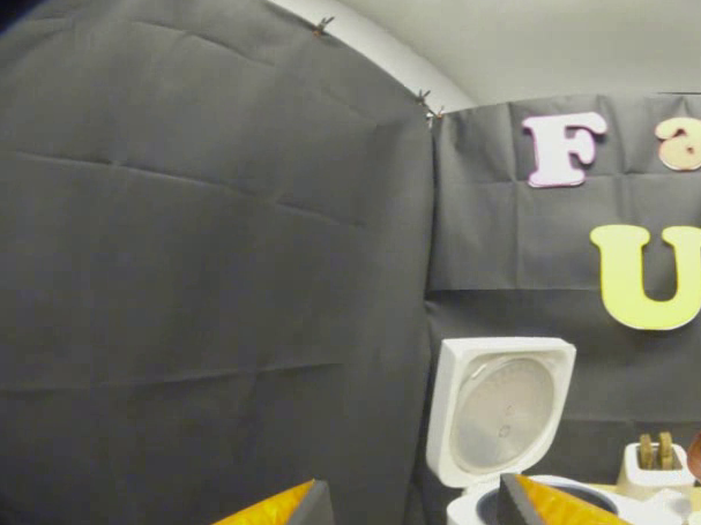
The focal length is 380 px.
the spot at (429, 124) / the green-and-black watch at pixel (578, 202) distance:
Not visible
